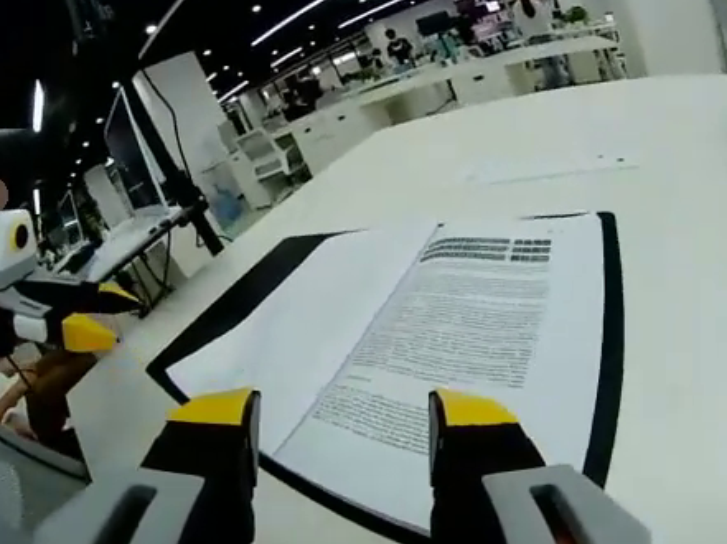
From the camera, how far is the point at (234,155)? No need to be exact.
about 3381 millimeters
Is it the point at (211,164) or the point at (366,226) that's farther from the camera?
the point at (211,164)
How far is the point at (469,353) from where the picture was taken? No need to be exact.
about 228 millimeters
